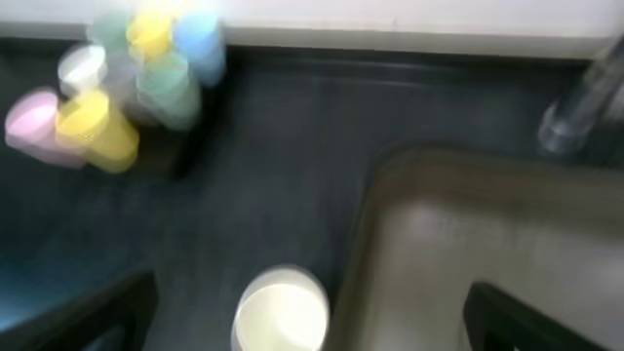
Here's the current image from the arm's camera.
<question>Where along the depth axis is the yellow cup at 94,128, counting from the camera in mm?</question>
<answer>434</answer>
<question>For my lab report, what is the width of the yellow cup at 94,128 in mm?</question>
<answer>81</answer>
